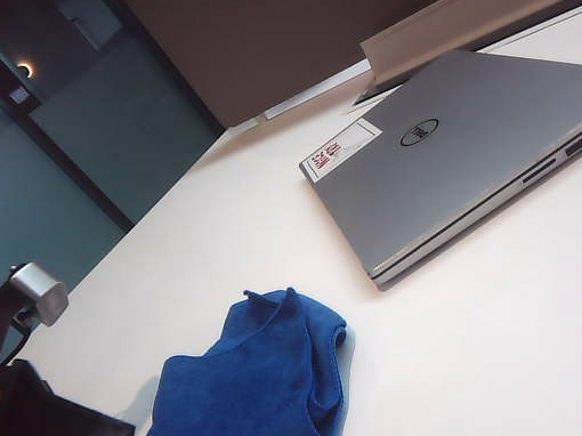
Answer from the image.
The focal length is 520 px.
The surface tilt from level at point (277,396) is 6°.
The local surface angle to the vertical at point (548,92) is 89°.
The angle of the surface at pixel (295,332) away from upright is 57°.
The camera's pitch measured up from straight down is 69°.
